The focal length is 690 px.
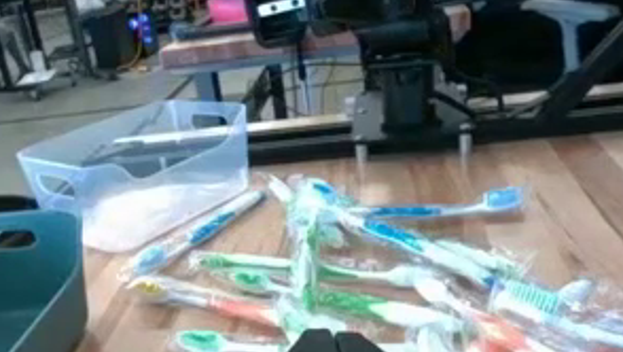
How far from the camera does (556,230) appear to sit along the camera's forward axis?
1.736ft

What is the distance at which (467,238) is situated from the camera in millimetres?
532

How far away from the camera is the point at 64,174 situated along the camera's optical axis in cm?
59.1

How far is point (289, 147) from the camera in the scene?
76.9cm

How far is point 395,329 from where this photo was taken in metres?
0.40

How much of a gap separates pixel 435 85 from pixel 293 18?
0.21 metres

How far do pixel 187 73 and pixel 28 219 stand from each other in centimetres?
136.2

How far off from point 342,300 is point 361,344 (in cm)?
36.6

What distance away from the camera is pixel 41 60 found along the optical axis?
5.56 meters

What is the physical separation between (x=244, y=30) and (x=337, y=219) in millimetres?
1444

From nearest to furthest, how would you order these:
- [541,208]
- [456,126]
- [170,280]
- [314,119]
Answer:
[170,280], [541,208], [456,126], [314,119]

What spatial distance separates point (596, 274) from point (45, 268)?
382mm

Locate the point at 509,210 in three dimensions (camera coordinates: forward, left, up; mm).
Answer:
(573, -161, -30)

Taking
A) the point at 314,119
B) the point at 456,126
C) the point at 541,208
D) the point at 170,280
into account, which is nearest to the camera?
the point at 170,280

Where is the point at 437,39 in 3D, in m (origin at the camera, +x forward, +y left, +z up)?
(0.704, -0.123, 0.132)

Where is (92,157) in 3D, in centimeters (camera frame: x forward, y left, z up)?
(72.8, 23.5, 1.9)

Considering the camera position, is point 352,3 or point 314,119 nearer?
point 352,3

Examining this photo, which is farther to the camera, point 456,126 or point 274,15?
point 456,126

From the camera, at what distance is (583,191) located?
59.3 centimetres

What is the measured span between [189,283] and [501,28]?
1587mm

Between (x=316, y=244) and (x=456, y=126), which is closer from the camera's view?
(x=316, y=244)

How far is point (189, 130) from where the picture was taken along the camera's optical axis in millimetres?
782

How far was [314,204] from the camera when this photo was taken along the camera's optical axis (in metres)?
0.57
